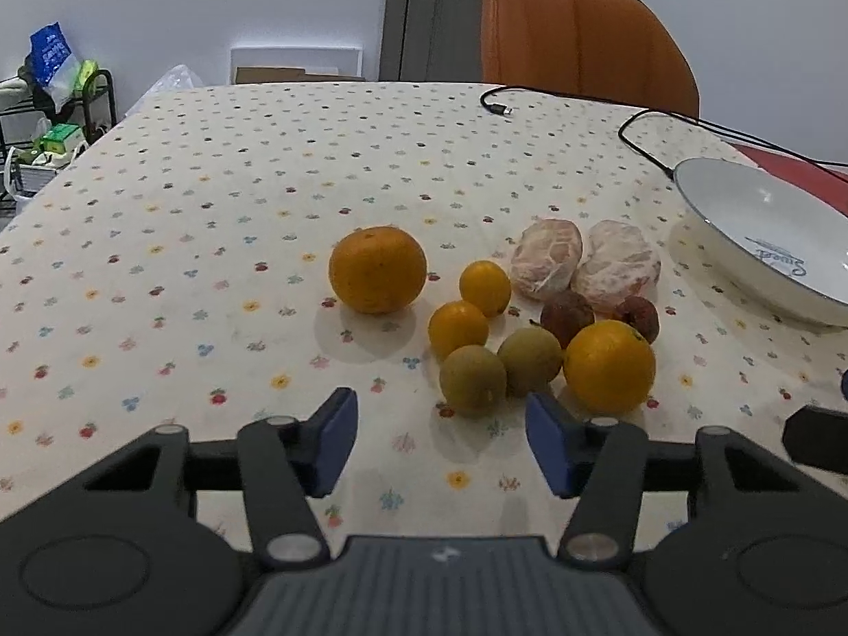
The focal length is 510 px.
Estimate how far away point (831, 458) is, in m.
0.11
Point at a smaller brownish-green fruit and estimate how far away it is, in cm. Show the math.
Location: (475, 375)
Opposite edges: (457, 348), (487, 408)
Apparent size = √((487 - 457)² + (408 - 348)²) = 67 px
True size ≈ 2.5 cm
Distance from the camera = focal length × true size / apparent size = 510 × 2.5 / 67 = 19.0 cm
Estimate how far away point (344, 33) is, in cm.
159.1
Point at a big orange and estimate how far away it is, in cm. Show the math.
Location: (379, 267)
Opposite edges: (328, 269), (427, 269)
Apparent size = 427 - 328 = 99 px
True size ≈ 4.4 cm
Distance from the camera = focal length × true size / apparent size = 510 × 4.4 / 99 = 22.7 cm
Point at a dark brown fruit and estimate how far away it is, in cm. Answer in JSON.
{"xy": [639, 310], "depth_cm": 22.9}
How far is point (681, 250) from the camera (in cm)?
32.6
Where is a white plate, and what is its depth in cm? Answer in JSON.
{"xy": [791, 248], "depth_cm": 35.0}
